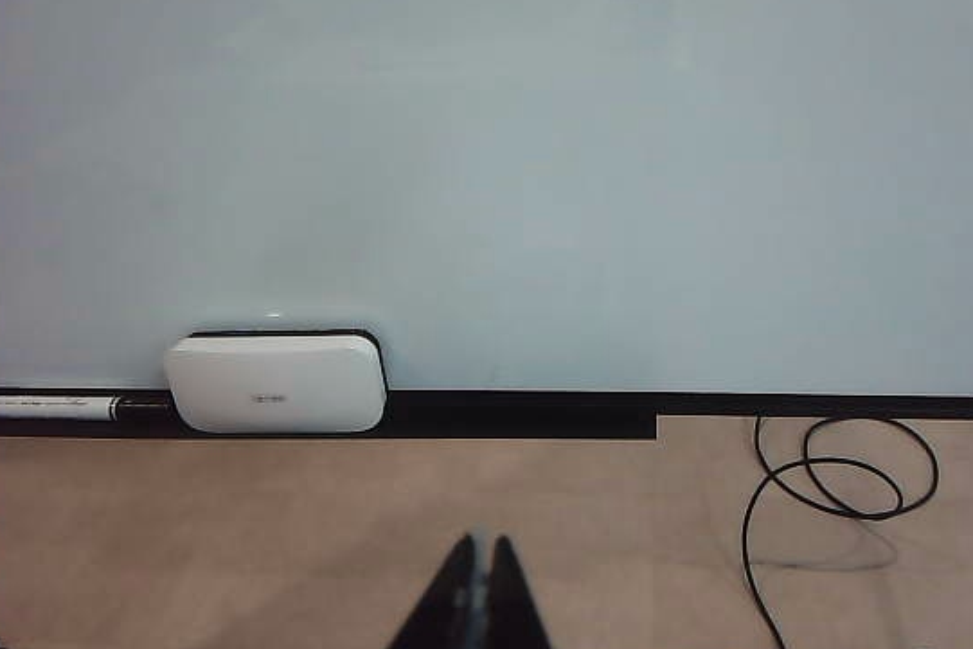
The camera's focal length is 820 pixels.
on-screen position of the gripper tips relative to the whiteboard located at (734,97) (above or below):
Below
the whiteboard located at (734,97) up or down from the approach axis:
Down
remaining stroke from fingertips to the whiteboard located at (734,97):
13.0 in
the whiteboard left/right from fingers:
Right: 3.5 in
